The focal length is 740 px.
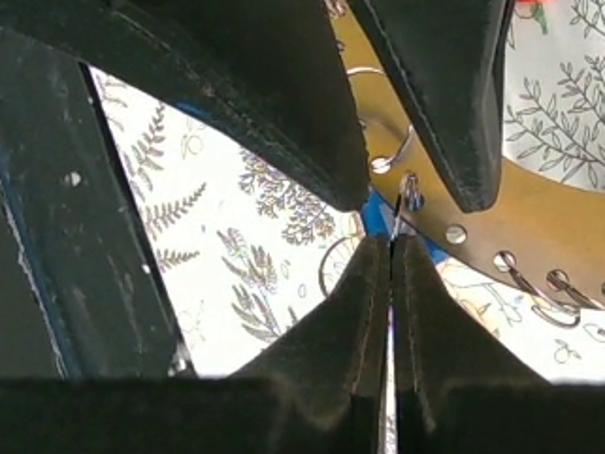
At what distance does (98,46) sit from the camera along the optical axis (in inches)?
3.38

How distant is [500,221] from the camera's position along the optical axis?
0.508 feet

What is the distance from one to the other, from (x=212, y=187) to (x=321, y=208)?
49 millimetres

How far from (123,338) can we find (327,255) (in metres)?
0.110

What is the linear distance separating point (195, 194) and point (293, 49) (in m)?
0.199

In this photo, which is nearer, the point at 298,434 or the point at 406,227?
the point at 298,434

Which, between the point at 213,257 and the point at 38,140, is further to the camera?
the point at 38,140

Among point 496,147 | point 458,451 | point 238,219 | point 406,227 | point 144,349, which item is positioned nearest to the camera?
point 458,451

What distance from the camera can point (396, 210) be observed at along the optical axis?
15.5 cm

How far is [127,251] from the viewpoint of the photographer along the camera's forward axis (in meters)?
0.329

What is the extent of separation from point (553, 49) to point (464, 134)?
141 mm

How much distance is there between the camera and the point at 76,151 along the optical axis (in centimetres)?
33.4

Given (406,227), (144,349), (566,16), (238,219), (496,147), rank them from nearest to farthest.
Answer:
(496,147) < (406,227) < (566,16) < (238,219) < (144,349)

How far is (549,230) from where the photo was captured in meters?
0.155

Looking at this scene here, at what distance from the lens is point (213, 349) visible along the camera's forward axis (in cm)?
31.2

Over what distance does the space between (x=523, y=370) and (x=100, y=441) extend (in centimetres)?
5.8

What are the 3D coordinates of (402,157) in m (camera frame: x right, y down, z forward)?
(0.022, -0.015, 0.160)

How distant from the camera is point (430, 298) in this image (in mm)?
107

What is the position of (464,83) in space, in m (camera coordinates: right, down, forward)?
(0.020, -0.018, 0.088)

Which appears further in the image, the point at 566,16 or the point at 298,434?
the point at 566,16

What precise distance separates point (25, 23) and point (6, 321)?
0.313 metres

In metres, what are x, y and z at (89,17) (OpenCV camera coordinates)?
(-0.022, -0.022, 0.079)

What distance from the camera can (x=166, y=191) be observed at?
12.21 inches
